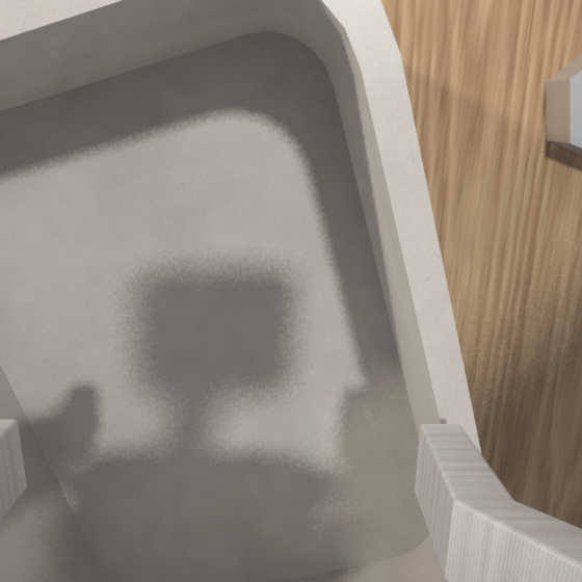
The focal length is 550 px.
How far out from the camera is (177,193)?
18.8 cm

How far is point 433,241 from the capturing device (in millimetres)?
109

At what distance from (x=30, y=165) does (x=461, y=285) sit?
0.512 feet

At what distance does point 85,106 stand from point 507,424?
194 millimetres

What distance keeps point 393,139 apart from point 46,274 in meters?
0.145

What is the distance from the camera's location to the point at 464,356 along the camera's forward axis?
20.9 cm

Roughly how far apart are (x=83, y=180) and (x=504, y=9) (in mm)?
147

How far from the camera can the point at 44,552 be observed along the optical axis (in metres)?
0.206

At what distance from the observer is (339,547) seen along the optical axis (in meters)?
0.234

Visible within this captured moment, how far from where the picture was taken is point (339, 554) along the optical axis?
23.5cm

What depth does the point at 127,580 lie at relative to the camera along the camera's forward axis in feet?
0.792

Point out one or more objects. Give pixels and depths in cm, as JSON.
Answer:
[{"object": "bin", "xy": [217, 294], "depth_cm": 19.9}]

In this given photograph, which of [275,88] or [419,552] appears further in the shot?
[419,552]

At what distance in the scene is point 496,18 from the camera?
0.172 meters

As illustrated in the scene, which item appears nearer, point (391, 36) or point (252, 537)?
point (391, 36)

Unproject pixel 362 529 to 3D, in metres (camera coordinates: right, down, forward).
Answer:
(0.030, 0.100, 0.231)

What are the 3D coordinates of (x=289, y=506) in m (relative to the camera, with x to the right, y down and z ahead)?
(-0.001, 0.089, 0.228)

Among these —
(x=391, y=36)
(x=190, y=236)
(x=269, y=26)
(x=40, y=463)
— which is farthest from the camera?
(x=40, y=463)
